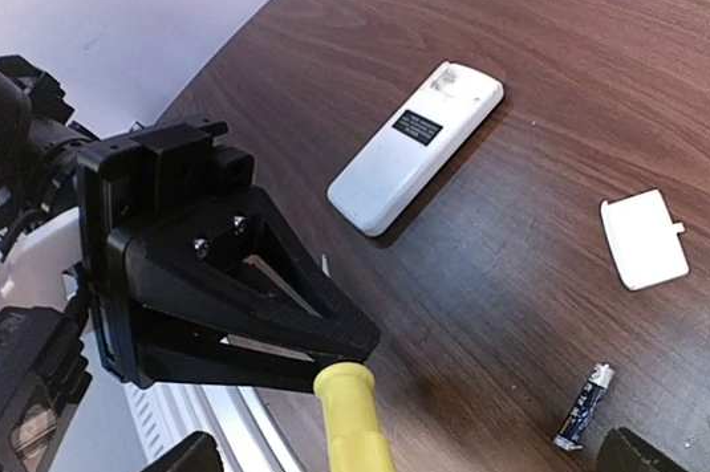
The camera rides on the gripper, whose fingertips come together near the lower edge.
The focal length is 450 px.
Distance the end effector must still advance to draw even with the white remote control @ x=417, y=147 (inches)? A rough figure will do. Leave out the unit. 8
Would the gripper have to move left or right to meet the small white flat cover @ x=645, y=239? right
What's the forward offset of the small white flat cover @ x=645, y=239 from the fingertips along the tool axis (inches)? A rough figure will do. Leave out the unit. 5
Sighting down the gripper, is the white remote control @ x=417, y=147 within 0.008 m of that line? Nope.
